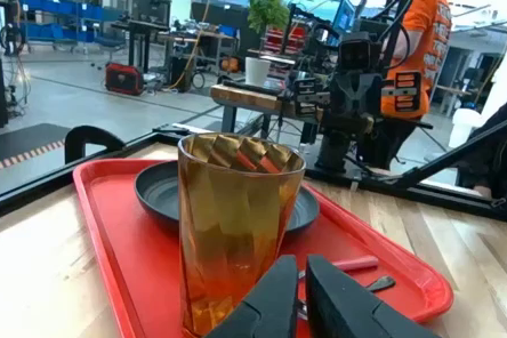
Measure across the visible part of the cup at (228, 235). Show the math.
Real size ≈ 7.4 cm
Endpoints: (179, 235), (283, 235)
Size in pixels = 283 - 179 = 104 px
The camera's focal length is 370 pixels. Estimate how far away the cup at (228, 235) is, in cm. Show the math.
Depth = focal length * real size / size in pixels = 370 * 7.4 / 104 = 26.3 cm
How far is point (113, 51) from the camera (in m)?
5.79
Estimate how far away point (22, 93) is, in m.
4.07
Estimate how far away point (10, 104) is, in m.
3.60
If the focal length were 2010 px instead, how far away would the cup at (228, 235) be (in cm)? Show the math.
Depth = focal length * real size / size in pixels = 2010 * 7.4 / 104 = 143.0 cm
